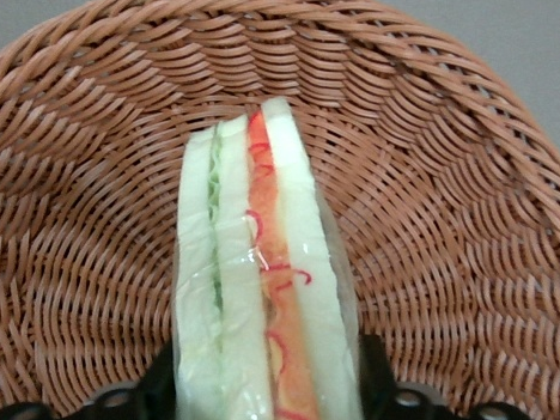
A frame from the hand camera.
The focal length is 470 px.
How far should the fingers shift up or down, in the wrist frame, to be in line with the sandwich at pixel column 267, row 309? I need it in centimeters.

up by 3

